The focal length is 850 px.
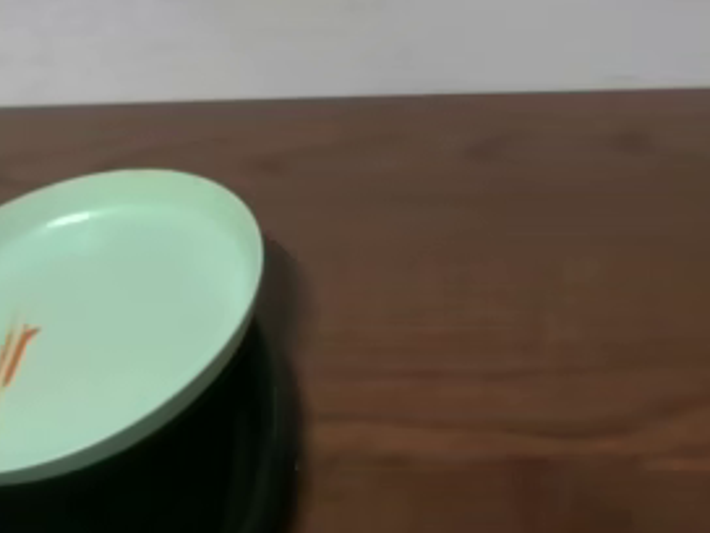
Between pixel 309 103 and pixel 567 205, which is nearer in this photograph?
pixel 567 205

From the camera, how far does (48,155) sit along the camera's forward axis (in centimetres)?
57.0

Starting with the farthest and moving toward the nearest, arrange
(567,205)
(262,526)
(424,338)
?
(567,205), (424,338), (262,526)

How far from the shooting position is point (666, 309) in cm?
39.3

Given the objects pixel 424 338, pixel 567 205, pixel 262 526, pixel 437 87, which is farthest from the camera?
pixel 437 87

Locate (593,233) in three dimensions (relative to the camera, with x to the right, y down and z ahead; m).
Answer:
(0.125, -0.018, 0.449)

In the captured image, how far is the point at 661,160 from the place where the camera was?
0.510 m

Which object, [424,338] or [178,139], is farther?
[178,139]

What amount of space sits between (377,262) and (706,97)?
0.953ft

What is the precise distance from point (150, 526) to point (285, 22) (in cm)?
39.2

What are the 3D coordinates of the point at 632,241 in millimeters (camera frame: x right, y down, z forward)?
(143, -13, 440)

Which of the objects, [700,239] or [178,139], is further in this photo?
[178,139]

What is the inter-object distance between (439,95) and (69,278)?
1.028ft

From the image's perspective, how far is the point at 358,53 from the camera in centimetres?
60.0

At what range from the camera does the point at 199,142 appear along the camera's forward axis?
22.48 inches

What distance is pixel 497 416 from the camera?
0.344 m

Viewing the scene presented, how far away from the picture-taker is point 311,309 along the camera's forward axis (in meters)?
0.409

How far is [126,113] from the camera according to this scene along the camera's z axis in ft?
2.040

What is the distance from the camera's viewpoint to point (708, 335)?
0.376 meters

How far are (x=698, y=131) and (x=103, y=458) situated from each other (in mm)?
416

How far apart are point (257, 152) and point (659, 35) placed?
284 millimetres

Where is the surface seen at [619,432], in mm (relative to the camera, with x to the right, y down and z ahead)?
(102, 63, 332)

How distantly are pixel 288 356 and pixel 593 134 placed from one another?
27.5 cm
